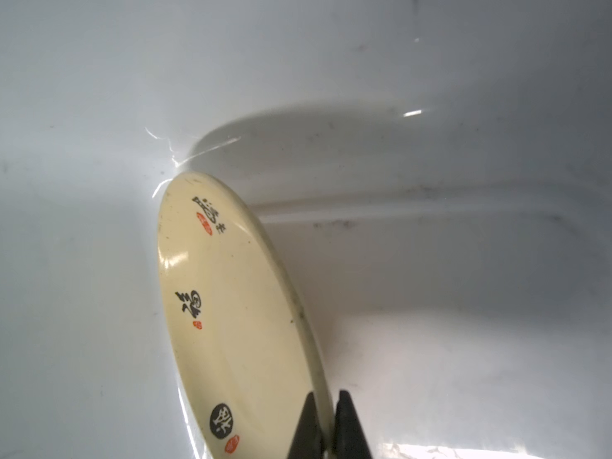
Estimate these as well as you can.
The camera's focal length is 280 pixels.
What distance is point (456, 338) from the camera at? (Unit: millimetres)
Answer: 92
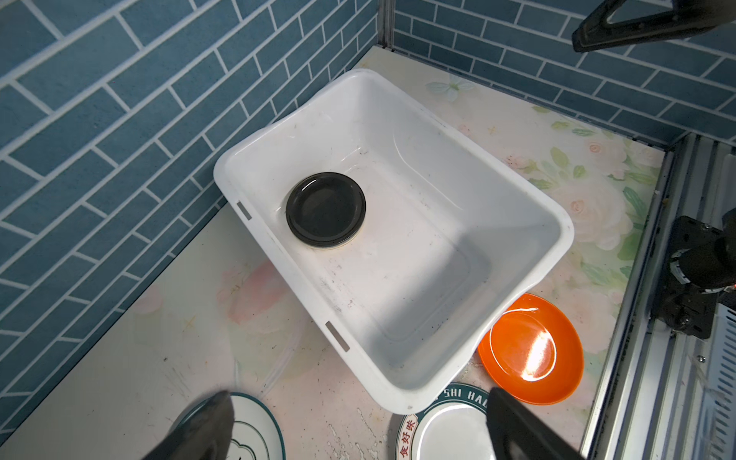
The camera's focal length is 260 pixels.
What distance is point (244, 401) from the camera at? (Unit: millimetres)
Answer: 385
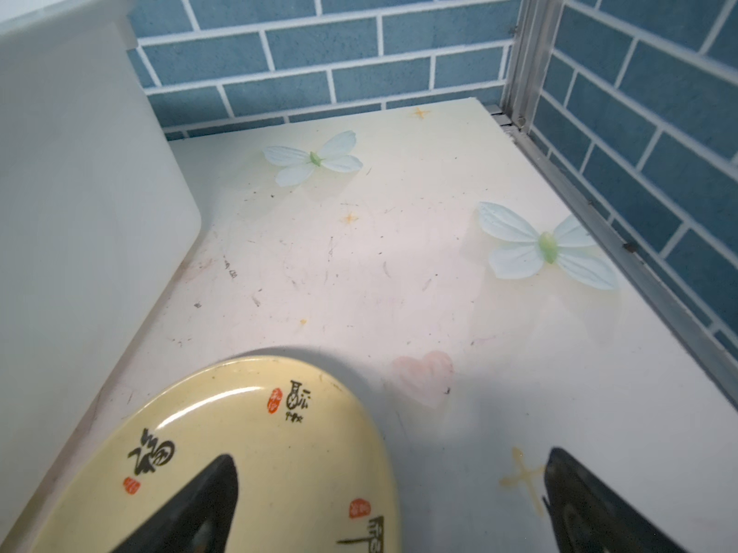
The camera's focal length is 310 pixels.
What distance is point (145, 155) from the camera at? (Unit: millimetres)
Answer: 207
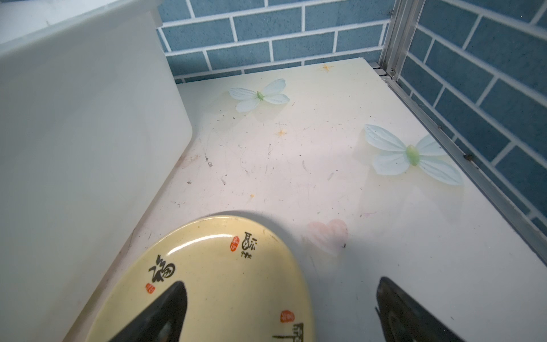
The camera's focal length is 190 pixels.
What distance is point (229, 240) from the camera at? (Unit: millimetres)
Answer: 173
